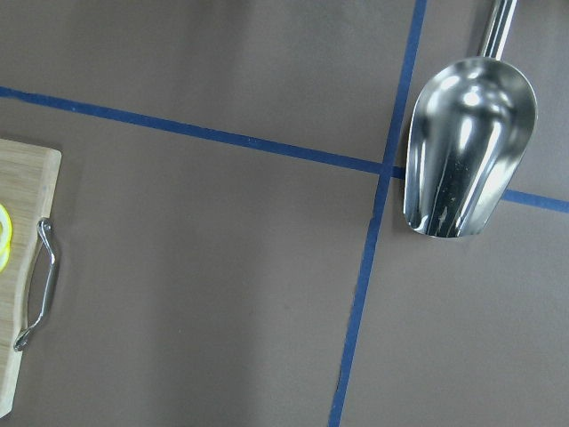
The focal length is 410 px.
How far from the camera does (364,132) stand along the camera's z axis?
37.2cm

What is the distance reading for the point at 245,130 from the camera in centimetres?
37.2

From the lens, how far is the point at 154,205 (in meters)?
0.371

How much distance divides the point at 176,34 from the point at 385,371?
1.175 ft

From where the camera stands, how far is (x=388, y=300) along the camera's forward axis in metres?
0.369

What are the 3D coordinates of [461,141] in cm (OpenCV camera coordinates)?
(14.4, -5.8, 33.7)

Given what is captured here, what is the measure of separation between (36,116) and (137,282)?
0.579 feet

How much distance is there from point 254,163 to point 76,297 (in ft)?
0.661

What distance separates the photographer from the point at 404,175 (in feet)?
1.217

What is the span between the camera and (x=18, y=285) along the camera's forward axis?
358 millimetres

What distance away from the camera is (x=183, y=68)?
0.373m

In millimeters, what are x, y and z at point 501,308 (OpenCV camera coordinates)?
(194, 86, 368)

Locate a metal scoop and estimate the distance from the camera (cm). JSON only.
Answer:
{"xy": [466, 151], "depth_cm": 33.7}

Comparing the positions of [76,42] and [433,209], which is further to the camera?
[76,42]

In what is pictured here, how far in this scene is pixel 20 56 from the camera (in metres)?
0.375

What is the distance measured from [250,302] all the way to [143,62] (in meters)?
0.238
